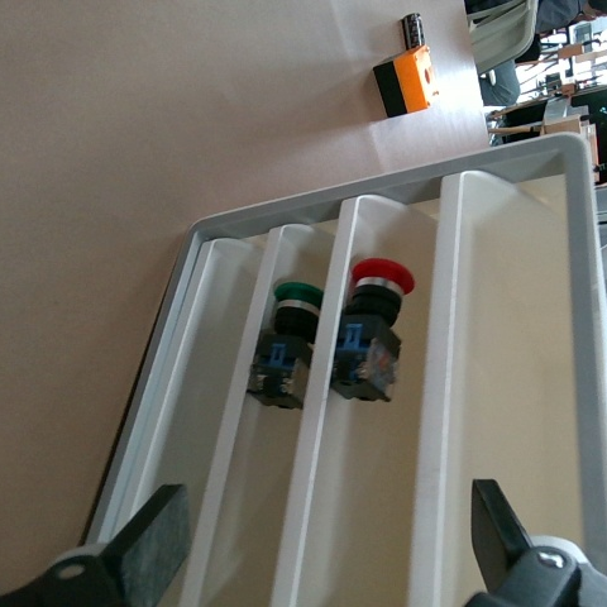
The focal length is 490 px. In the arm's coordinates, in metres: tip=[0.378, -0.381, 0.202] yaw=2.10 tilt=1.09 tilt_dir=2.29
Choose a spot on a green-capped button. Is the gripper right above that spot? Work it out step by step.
Green-capped button: pixel (290, 340)
Going straight down, the gripper lands at: (6, 446)
Offset right in the picture ≈ 0.100 m
Offset up in the picture ≈ 0.055 m
Picture right, in the arm's axes = (cos(yaw), sin(yaw)) = (cos(2.10), sin(2.10)) = (-0.505, 0.863)
Picture up, in the arm's axes = (-sin(yaw), cos(yaw)) = (-0.863, -0.505)
Move = offset right × picture right + offset up × picture up = 0.100 × (-0.505, 0.863) + 0.055 × (-0.863, -0.505) = (-0.098, 0.059) m
Target = tip + move = (0.378, -0.381) + (-0.098, 0.059) = (0.280, -0.322) m
Length of the move = √((-0.098)² + 0.059²) = 0.114 m
Lined up (within 0.02 m)? 0.114 ≥ 0.02, so no
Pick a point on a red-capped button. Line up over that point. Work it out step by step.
Red-capped button: pixel (376, 330)
Going straight down, the gripper lands at: (6, 446)
Offset right in the picture ≈ 0.090 m
Offset up in the picture ≈ 0.059 m
Picture right, in the arm's axes = (cos(yaw), sin(yaw)) = (cos(2.10), sin(2.10)) = (-0.505, 0.863)
Picture up, in the arm's axes = (-sin(yaw), cos(yaw)) = (-0.863, -0.505)
Move = offset right × picture right + offset up × picture up = 0.090 × (-0.505, 0.863) + 0.059 × (-0.863, -0.505) = (-0.096, 0.048) m
Target = tip + move = (0.378, -0.381) + (-0.096, 0.048) = (0.282, -0.333) m
Length of the move = √((-0.096)² + 0.048²) = 0.107 m
Already lined up (within 0.02 m)? 0.107 ≥ 0.02, so no
